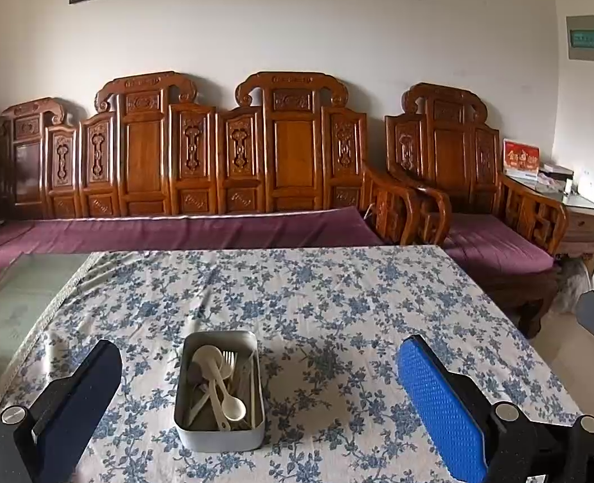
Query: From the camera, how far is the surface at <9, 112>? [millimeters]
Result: 1298 mm
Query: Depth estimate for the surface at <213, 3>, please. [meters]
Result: 1.309 m
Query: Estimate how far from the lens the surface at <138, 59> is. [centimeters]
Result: 136.9 cm
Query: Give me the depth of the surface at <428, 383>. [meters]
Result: 0.095 m
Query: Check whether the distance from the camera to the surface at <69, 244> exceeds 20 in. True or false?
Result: true
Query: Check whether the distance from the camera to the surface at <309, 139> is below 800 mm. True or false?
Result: false
